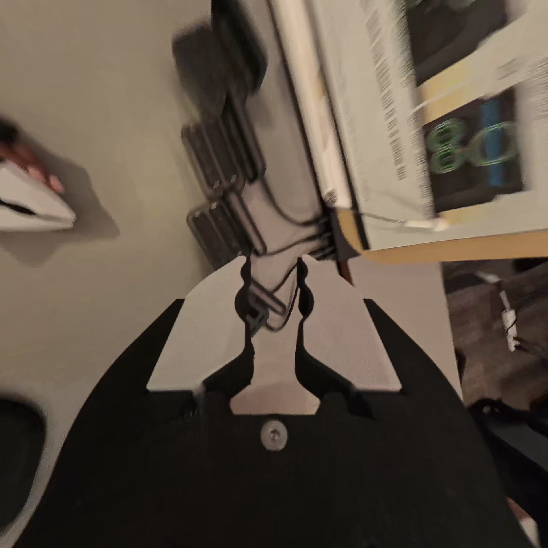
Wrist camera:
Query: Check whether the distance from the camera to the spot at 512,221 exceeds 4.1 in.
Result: yes
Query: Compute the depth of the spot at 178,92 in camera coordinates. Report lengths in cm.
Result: about 27.0 cm
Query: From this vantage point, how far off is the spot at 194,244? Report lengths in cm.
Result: about 30.1 cm
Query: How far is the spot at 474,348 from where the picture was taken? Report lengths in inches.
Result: about 52.7 in
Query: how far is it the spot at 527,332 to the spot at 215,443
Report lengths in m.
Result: about 2.093 m
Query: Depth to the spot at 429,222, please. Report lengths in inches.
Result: about 6.9 in
